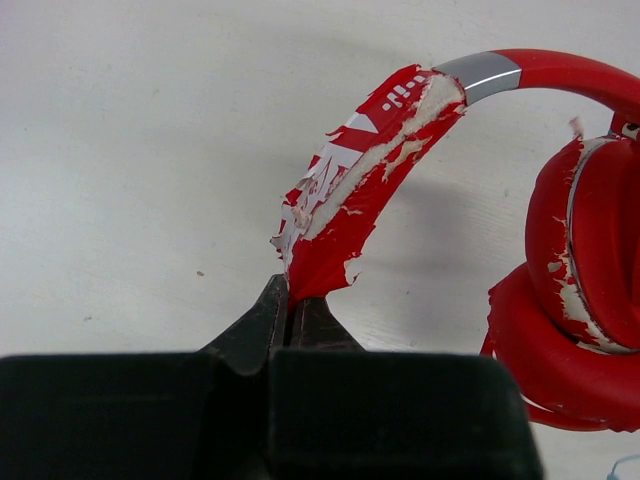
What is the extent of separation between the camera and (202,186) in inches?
14.01

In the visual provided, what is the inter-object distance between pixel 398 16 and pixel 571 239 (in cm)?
27.2

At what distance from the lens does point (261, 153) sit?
0.350 metres

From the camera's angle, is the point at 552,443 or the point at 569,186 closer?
the point at 569,186

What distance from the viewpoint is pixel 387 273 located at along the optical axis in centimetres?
34.5

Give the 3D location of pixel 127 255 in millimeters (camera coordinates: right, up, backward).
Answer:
(-173, -11, -365)

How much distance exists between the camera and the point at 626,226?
5.24 inches

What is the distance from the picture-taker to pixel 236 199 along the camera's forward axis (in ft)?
1.161

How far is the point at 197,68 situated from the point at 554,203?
31.6 centimetres

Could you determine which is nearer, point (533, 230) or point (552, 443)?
point (533, 230)

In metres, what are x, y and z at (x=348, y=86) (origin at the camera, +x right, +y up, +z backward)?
(0.031, 0.137, -0.340)

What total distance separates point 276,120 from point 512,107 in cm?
20.2

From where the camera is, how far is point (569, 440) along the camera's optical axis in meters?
0.337

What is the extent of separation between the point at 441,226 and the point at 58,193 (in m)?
0.355

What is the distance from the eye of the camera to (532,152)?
32.9 cm

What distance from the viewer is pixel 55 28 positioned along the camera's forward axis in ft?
1.184

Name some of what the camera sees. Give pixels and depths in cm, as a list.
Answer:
- grey slider (480, 73): 9.6 cm
- headband (370, 170): 10.0 cm

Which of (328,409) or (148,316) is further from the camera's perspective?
(148,316)
